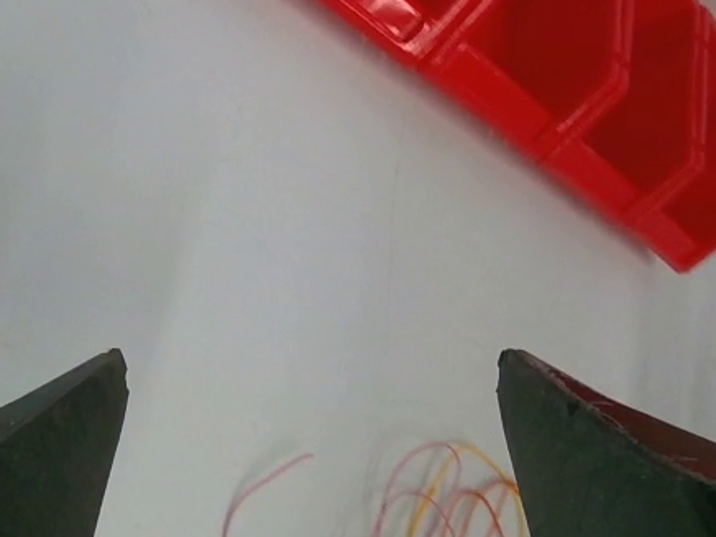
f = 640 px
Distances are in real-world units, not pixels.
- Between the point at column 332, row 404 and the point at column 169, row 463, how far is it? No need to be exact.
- Best guess: 9 cm.
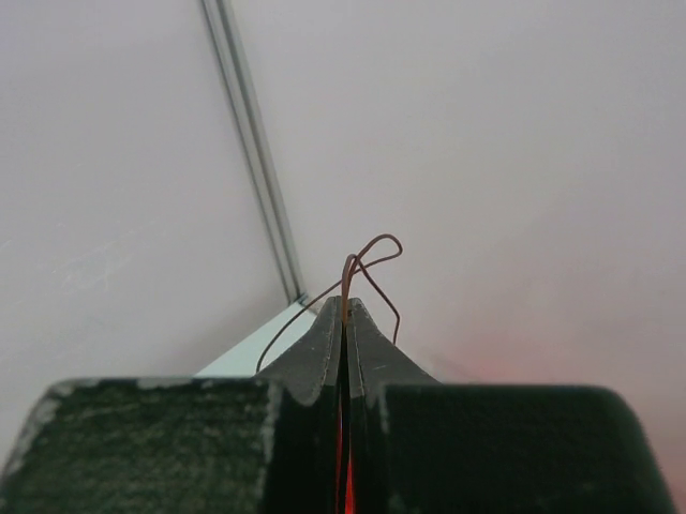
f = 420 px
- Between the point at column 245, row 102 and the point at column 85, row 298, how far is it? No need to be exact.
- Best guess: 34 cm.
